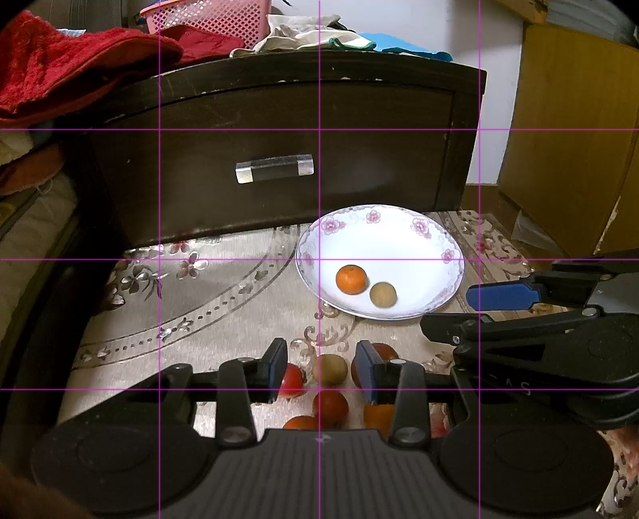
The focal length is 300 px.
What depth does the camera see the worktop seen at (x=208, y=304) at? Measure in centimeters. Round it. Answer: 30
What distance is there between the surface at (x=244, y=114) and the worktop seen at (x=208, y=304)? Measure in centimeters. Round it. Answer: 21
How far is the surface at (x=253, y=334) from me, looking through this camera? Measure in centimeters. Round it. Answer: 28
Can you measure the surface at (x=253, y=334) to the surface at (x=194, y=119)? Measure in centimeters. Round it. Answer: 24
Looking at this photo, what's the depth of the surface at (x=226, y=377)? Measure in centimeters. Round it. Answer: 9
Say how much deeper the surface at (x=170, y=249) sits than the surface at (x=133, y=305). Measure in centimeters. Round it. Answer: 6
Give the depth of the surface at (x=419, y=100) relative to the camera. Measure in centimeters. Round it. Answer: 29
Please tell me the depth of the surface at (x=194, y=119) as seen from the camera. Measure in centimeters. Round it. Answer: 27
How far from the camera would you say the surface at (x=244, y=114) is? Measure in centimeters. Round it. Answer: 28
